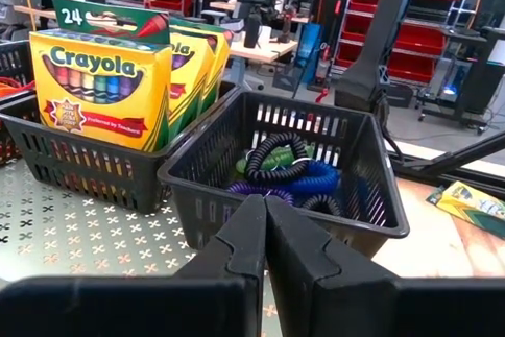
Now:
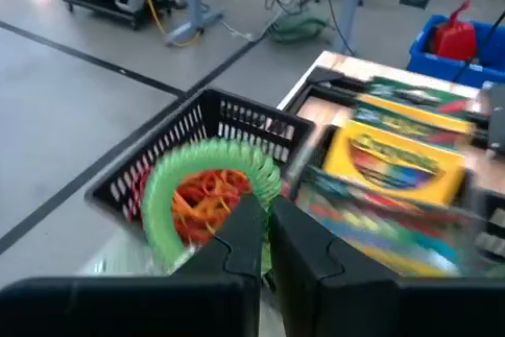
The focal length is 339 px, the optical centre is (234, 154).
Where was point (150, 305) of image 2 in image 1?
on the gripper
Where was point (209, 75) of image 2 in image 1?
hidden
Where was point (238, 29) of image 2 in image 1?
hidden
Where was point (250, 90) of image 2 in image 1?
hidden
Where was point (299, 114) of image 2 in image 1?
hidden
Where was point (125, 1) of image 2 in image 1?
hidden
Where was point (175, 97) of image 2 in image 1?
hidden
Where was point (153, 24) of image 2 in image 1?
hidden
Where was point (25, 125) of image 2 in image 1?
out of view
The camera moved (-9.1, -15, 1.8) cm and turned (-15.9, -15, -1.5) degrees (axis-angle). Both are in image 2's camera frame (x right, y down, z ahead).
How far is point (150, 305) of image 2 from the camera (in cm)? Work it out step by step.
In image 1: it moves with the camera, so can't triangulate
Depth ≈ 3.5 cm
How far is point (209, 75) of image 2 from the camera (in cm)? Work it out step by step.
In image 1: hidden, so can't triangulate
Depth ≈ 229.1 cm
